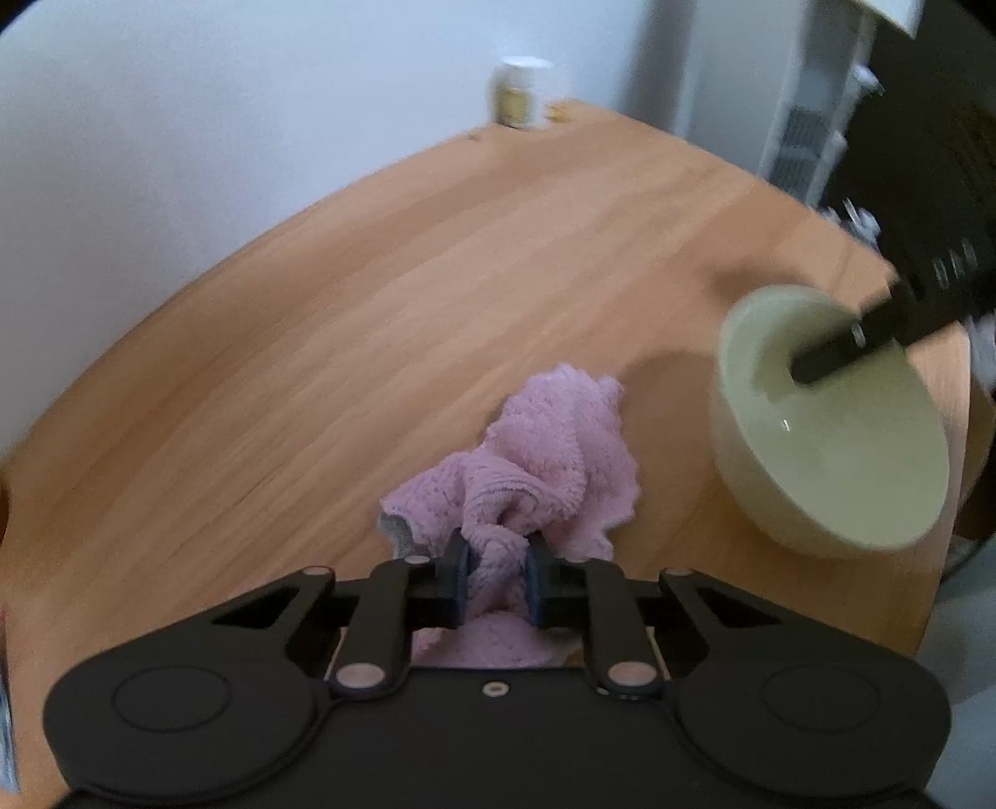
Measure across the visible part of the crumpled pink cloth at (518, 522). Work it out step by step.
Physical size ≈ 8.6 cm
Edge pixels: (394, 546), (637, 500)
Size in pixels = sqrt((637 - 394)^2 + (546 - 500)^2) = 247 px
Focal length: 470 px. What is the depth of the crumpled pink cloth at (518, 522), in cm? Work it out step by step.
Depth = focal length * physical size / size in pixels = 470 * 8.6 / 247 = 16.4 cm
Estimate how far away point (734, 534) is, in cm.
17.3
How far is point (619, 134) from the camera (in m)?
0.372
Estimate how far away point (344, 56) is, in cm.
24.6
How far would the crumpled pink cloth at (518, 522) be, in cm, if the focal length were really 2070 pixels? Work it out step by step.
Depth = focal length * physical size / size in pixels = 2070 * 8.6 / 247 = 72.1 cm
